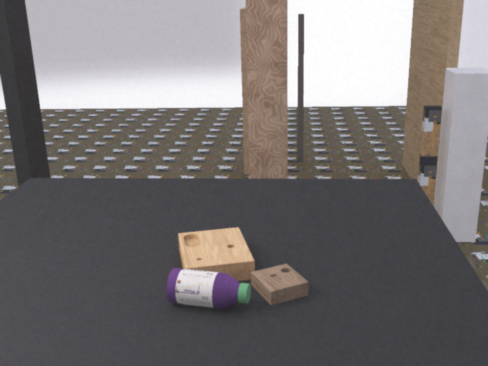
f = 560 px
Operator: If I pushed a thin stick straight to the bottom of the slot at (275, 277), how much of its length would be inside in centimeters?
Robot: 0.4
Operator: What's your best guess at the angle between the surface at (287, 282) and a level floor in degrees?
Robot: 0
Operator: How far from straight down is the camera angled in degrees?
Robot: 71
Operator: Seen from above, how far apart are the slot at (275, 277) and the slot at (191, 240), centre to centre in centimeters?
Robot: 19.7
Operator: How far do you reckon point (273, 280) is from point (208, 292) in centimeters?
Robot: 11.5
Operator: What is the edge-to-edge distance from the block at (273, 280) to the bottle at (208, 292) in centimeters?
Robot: 2.6
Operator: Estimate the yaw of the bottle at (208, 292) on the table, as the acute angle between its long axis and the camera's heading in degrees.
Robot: 75
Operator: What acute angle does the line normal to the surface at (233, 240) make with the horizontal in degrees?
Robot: 90
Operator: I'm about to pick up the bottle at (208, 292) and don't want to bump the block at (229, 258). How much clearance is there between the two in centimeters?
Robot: 1.8
